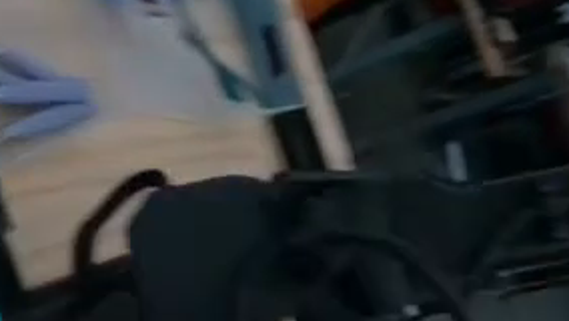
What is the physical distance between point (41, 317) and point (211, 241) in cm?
10.4

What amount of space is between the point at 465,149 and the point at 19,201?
2975 millimetres

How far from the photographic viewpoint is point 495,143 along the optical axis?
3.258 meters

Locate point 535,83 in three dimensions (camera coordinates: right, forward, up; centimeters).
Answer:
(86.6, 250.8, 26.4)

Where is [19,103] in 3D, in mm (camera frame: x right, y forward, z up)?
(-180, 422, 40)

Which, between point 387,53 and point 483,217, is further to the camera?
point 387,53

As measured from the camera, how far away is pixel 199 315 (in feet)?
0.729

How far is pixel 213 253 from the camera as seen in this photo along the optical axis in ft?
0.746

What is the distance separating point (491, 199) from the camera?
0.333 m

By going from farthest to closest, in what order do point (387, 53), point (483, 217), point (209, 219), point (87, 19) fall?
point (387, 53), point (87, 19), point (483, 217), point (209, 219)

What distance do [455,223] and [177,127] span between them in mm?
324

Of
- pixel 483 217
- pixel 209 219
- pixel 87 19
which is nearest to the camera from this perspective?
pixel 209 219

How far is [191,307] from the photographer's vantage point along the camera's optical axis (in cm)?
22.2

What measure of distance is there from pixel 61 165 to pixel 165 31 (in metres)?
0.217

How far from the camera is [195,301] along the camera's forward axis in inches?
8.78

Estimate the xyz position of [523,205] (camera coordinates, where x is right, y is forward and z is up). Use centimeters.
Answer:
(11.3, 33.8, -2.3)

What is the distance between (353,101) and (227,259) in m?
3.186

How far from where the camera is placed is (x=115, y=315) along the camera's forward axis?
0.292ft

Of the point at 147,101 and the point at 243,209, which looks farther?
the point at 147,101

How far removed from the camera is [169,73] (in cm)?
60.3

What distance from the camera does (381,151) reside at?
10.173 ft

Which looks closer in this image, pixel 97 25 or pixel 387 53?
pixel 97 25

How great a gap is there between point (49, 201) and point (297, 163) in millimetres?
370
